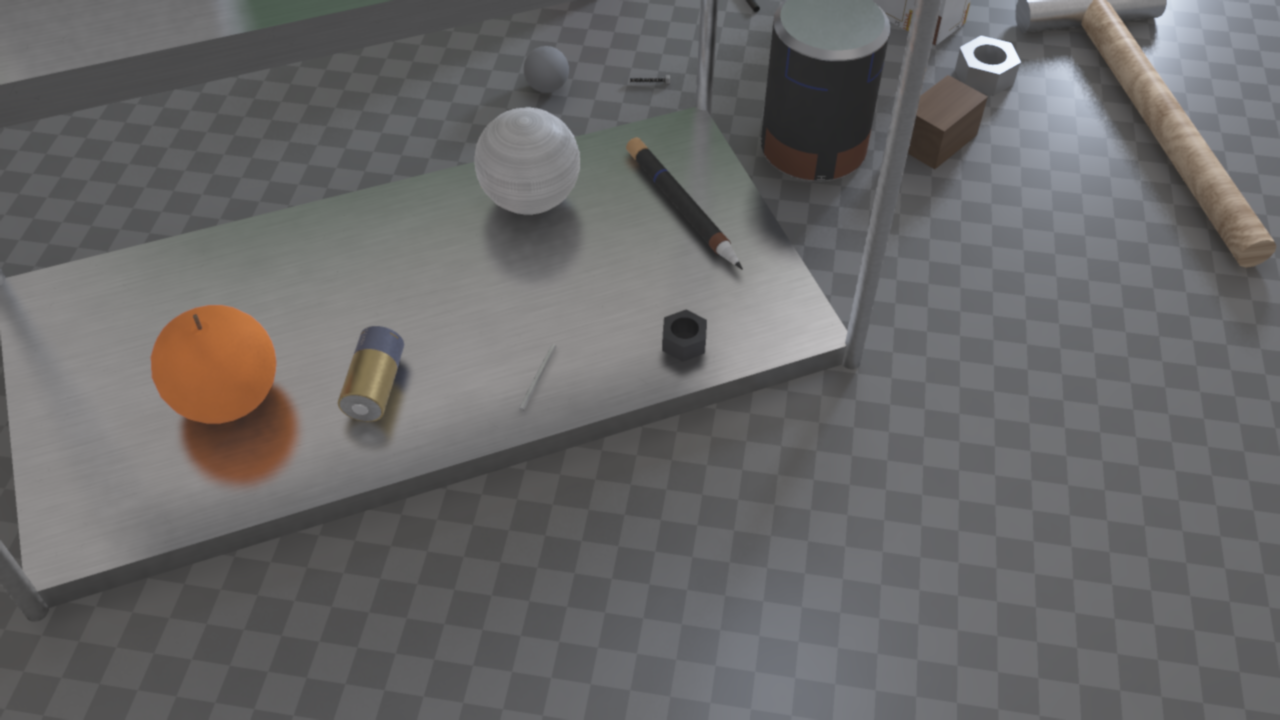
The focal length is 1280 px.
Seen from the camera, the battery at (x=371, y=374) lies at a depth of 715 millimeters.
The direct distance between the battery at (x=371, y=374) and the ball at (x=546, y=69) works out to 302 millimeters.
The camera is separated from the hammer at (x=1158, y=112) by 893 millimeters.
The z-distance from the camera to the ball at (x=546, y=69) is 910 millimeters.
